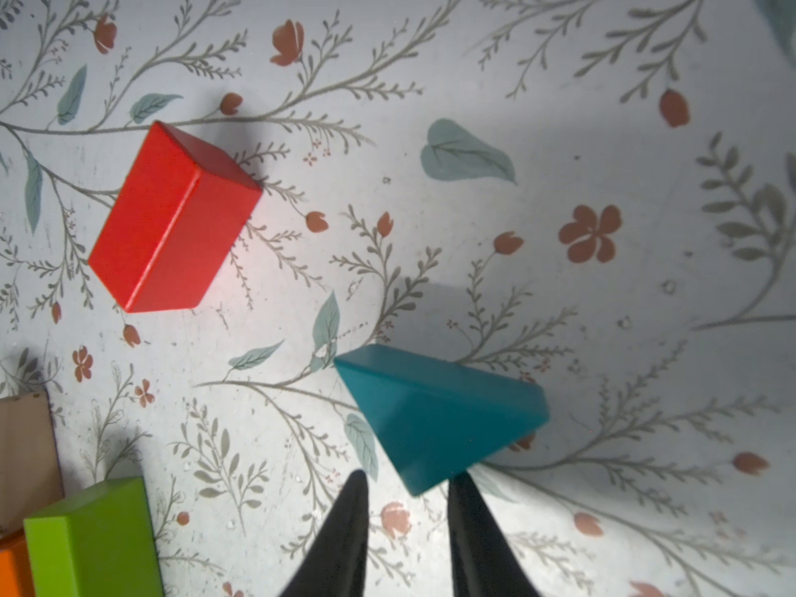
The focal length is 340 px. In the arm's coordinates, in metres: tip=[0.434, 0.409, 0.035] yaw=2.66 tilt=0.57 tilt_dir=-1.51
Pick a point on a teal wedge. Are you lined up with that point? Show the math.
Teal wedge: pixel (440, 418)
Going straight down, the gripper lands at: (414, 491)
Error right in the picture ≈ 0.009 m
Error up in the picture ≈ 0.023 m
Picture right, in the arm's axes = (cos(yaw), sin(yaw)) = (cos(2.66), sin(2.66)) = (-0.886, 0.463)
Picture up, in the arm's axes = (-sin(yaw), cos(yaw)) = (-0.463, -0.886)
Move = error right × picture right + error up × picture up = 0.009 × (-0.886, 0.463) + 0.023 × (-0.463, -0.886) = (-0.019, -0.016) m
Target = tip + move = (0.434, 0.409) + (-0.019, -0.016) = (0.415, 0.393) m
Distance to move = √((-0.019)² + (-0.016)²) = 0.025 m
Lined up (within 0.02 m)? 0.025 ≥ 0.02, so no
